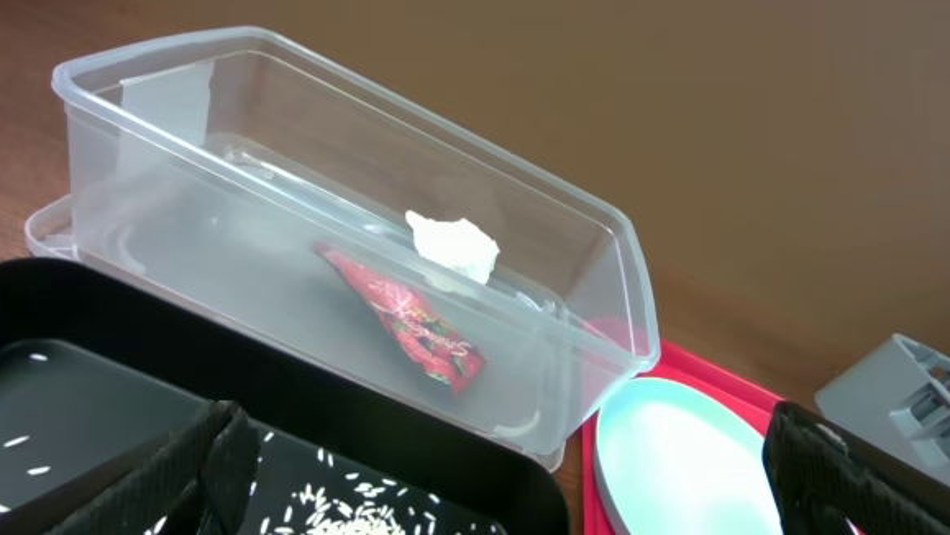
How far is it, along the gripper's heading, from the fingertips to the red snack wrapper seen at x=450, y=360? I need it in millimetres. Use a full sentence.
Ignoring sideways offset, the red snack wrapper is ahead of the fingertips along the approach axis by 152 mm.
How far is it, along the gripper's heading, from the fingertips to the black tray seen at x=143, y=360? I need it in millimetres. Use a full sentence.
Ignoring sideways offset, the black tray seen at x=143, y=360 is ahead of the fingertips along the approach axis by 124 mm.
How far is it, along the gripper's heading, from the fingertips to the white tissue? I need it in millimetres. Use a full sentence.
Ignoring sideways offset, the white tissue is ahead of the fingertips along the approach axis by 266 mm.
How far is it, along the gripper's heading, from the fingertips to the light blue plate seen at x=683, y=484? I need it in millimetres. Use a full sentence.
Ignoring sideways offset, the light blue plate is ahead of the fingertips along the approach axis by 172 mm.
How far is it, along the gripper's heading, from the fingertips to the red tray seen at x=683, y=368? I need it in millimetres. Use a full sentence.
Ignoring sideways offset, the red tray seen at x=683, y=368 is ahead of the fingertips along the approach axis by 300 mm.
sideways and vertical correction to aim the gripper at the light blue plate? I need it in millimetres. Use a full sentence.
Depth aside, aligning with the light blue plate needs a move of 113 mm right and 226 mm down.
For alignment with the red snack wrapper, is a rightward move of the end effector required? Answer yes or no.
no
